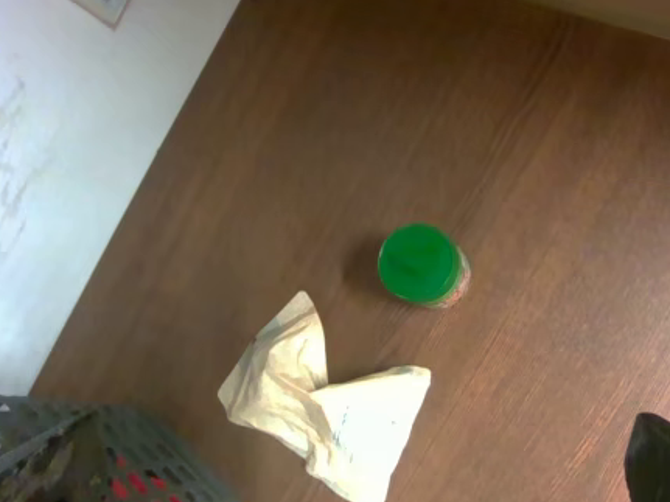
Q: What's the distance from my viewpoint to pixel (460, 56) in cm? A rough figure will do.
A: 53cm
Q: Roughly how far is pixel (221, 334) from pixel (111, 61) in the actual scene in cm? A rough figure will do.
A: 33cm
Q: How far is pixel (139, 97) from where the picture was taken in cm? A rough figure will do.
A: 64cm
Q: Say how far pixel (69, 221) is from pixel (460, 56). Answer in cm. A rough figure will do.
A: 50cm
